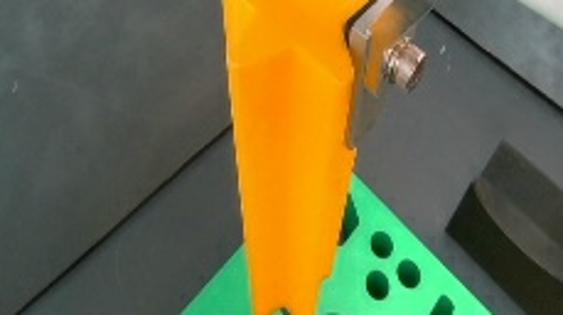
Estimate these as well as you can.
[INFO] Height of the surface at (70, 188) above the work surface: 4.1 centimeters
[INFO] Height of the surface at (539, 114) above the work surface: 0.0 centimeters
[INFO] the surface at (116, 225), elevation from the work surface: 0.0 centimeters
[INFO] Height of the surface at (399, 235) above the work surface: 5.0 centimeters
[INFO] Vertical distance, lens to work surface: 38.3 centimeters
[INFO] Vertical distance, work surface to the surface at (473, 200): 5.7 centimeters
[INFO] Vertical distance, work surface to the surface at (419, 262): 5.0 centimeters
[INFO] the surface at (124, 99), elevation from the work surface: 6.4 centimeters
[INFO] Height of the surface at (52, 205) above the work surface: 4.0 centimeters
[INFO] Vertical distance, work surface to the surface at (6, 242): 4.3 centimeters
